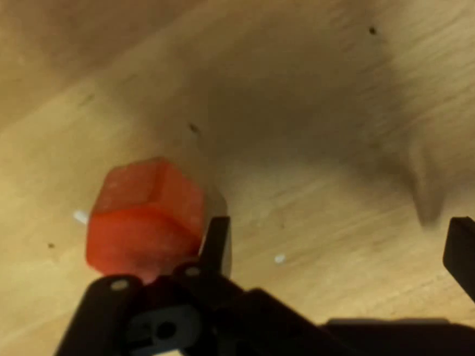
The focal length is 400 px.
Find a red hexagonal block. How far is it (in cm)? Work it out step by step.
Pixel: (143, 220)
Opposite edges: (92, 207), (204, 231)
Size in the image = √((204 - 92)² + (231 - 207)²) = 115 px
Real size ≈ 3.6 cm
Depth = focal length × real size / size in the image = 400 × 3.6 / 115 = 12.5 cm
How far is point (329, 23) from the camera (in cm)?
12.1
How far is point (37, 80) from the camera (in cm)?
12.0
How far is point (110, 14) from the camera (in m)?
0.112
